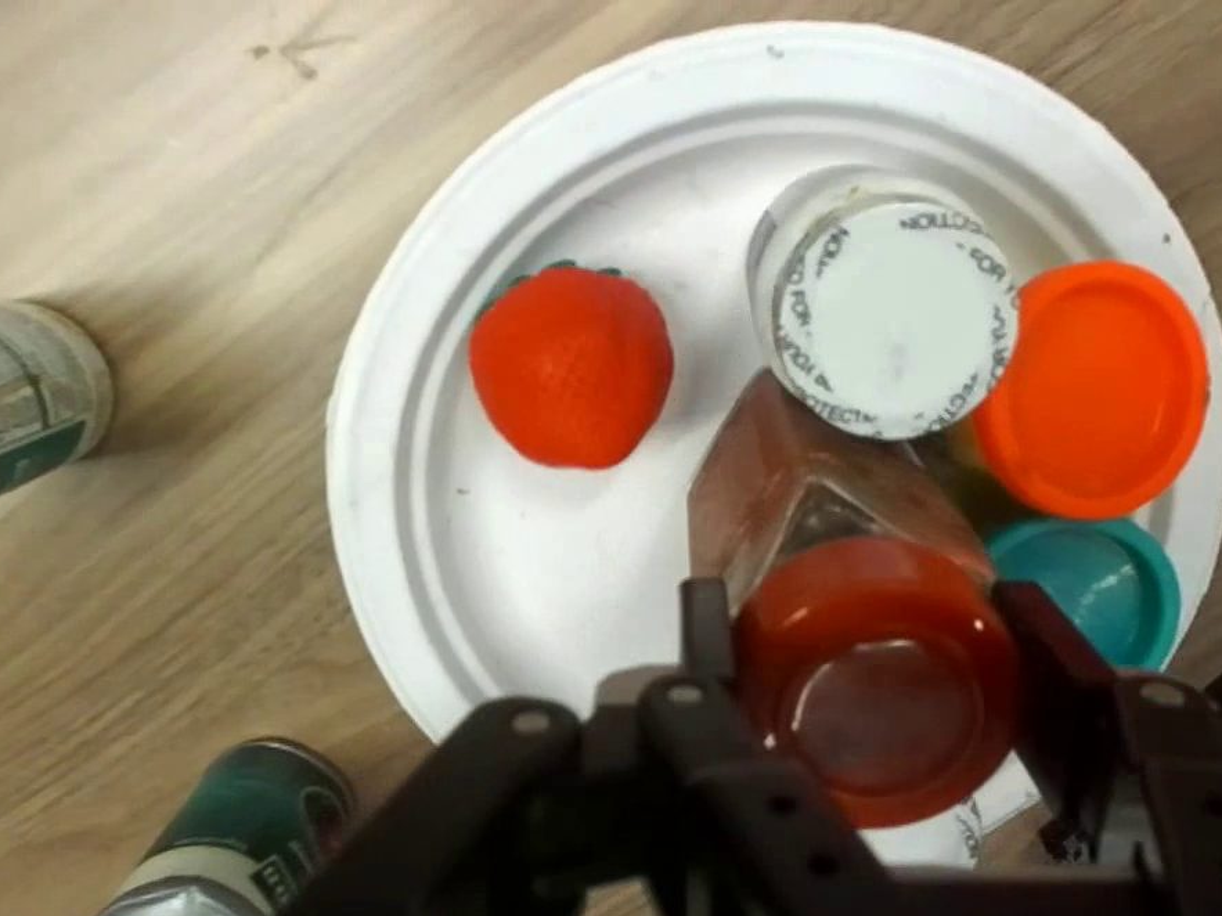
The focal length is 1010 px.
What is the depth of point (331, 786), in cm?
28.5
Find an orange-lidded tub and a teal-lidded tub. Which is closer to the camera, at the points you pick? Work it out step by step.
Orange-lidded tub: pixel (1093, 392), depth ≈ 19.9 cm
Teal-lidded tub: pixel (1084, 590), depth ≈ 22.1 cm
Compare the depths: 19.9 < 22.1
Answer: orange-lidded tub
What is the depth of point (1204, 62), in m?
0.234
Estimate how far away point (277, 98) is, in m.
0.235
